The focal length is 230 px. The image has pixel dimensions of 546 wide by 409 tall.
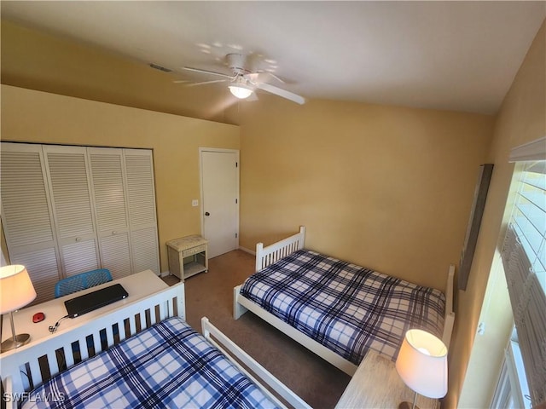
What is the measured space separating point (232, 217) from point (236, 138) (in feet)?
4.85

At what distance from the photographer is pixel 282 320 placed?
91.4 inches

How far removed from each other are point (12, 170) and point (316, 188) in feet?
11.0

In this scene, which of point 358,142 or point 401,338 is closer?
point 401,338

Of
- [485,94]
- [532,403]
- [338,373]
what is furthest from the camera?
[338,373]

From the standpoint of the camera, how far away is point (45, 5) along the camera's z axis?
5.46 ft

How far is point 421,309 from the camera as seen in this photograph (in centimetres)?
226

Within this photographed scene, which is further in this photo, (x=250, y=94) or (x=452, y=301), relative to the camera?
(x=452, y=301)

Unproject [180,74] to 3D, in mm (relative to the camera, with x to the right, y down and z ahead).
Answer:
(-1313, -1845, 3309)

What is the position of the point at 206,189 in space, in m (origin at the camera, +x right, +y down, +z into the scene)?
(-1.11, -0.25, 3.93)

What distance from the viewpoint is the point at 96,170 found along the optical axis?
2727 mm

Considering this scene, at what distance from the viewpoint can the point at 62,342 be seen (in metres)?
1.48

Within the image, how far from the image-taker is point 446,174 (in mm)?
2508

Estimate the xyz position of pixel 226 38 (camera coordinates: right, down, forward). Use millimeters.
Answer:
(-310, -1108, 1558)

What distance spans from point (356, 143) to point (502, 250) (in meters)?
2.20

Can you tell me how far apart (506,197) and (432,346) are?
0.83 meters

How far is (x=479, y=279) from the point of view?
1330 millimetres

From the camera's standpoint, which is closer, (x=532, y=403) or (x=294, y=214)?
(x=532, y=403)

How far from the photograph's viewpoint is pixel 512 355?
3.05ft

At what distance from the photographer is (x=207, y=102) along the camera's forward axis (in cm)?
407

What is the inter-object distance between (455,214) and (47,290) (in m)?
4.52

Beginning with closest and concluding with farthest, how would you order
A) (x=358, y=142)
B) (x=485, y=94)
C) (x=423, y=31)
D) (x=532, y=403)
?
(x=532, y=403), (x=423, y=31), (x=485, y=94), (x=358, y=142)

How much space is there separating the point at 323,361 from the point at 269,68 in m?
2.74
